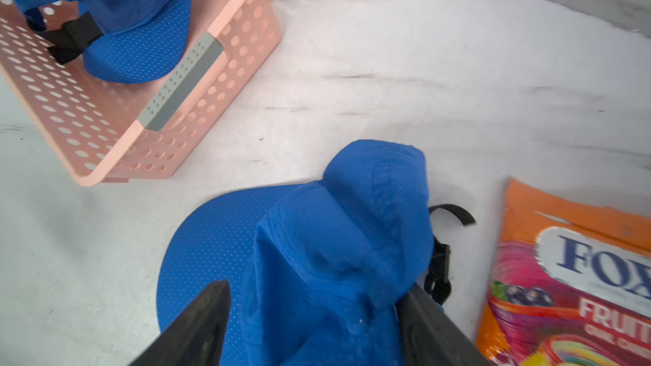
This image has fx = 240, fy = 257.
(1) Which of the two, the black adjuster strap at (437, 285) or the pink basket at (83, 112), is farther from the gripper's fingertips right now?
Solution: pink basket
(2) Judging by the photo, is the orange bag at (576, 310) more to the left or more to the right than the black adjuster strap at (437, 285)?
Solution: right
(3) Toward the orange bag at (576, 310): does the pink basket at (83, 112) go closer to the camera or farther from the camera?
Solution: closer
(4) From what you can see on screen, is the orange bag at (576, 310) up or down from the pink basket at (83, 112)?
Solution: down
